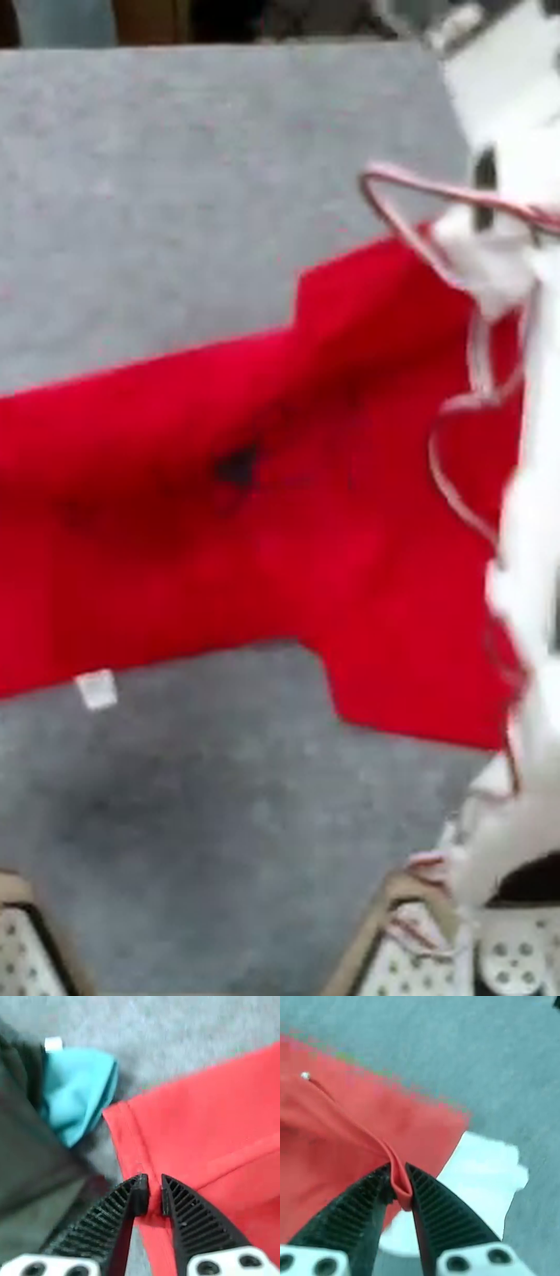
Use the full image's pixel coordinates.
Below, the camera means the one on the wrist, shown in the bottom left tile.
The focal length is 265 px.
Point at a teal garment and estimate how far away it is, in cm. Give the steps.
Pixel: (77, 1092)
Edge pixels: (76, 1143), (82, 1048)
Size in the image = √((82 − 76)² + (1143 − 1048)²) = 95 px
Real size ≈ 7.1 cm
Depth = focal length × real size / size in the image = 265 × 7.1 / 95 = 19.8 cm
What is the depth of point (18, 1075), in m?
0.187
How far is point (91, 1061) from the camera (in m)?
0.193
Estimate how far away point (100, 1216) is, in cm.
9.5
